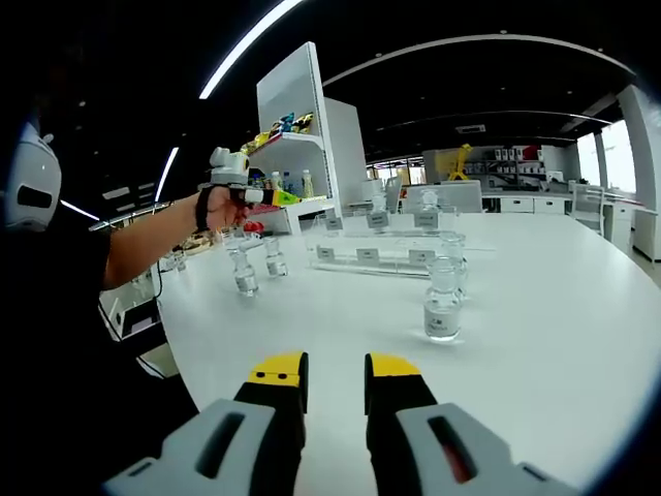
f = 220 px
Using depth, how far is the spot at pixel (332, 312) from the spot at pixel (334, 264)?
18.8 cm
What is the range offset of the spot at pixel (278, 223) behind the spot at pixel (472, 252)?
66.9 cm
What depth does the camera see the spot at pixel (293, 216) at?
108.1 cm
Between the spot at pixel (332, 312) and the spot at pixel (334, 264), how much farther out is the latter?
17.7 cm
